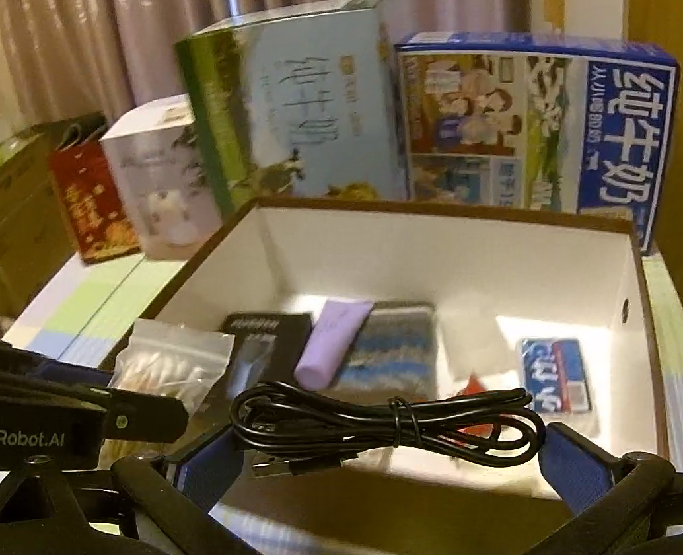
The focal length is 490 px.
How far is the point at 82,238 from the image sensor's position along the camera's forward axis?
2.049 feet

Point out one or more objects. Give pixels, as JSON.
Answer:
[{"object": "tied-up black cable", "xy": [394, 424]}]

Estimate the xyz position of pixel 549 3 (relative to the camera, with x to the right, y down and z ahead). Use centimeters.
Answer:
(37.3, -52.3, 76.4)

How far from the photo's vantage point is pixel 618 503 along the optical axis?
6.5 centimetres

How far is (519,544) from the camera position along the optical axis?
21.8cm

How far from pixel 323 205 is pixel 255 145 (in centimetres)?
11.7

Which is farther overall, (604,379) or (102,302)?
(102,302)

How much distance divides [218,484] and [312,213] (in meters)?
0.35

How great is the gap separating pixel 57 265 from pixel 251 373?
1.20 meters

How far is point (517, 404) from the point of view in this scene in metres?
0.13

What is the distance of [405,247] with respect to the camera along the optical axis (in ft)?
1.42

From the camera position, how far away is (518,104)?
439 mm

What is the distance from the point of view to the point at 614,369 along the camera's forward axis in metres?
0.35

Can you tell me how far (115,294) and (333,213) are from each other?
0.32 meters

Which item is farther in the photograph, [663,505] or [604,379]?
[604,379]

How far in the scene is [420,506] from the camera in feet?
0.72

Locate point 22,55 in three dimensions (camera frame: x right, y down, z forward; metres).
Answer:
(-1.261, -0.874, 1.485)
